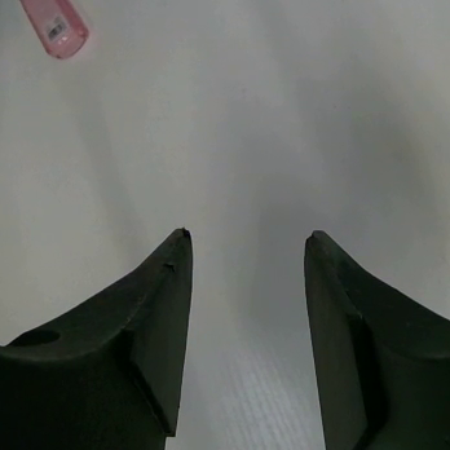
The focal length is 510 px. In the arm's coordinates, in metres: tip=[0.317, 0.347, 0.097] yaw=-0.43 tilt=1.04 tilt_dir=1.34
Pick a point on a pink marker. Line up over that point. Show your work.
Pink marker: pixel (62, 32)
Spot straight below the gripper: (322, 244)
Error right in the image ~ -0.161 m
Error up in the image ~ 0.132 m
Image right, in the arm's axes = (cos(yaw), sin(yaw)) = (cos(-0.43), sin(-0.43)) = (0.909, -0.417)
Image up, in the arm's axes = (-sin(yaw), cos(yaw)) = (0.417, 0.909)
Move = error right * image right + error up * image up = -0.161 * (0.909, -0.417) + 0.132 * (0.417, 0.909) = (-0.091, 0.187) m
Target = tip + move = (0.317, 0.347) + (-0.091, 0.187) = (0.226, 0.534) m
Length of the move = sqrt((-0.091)**2 + 0.187**2) = 0.208 m
Already lined up (within 0.02 m)? 0.208 >= 0.02, so no
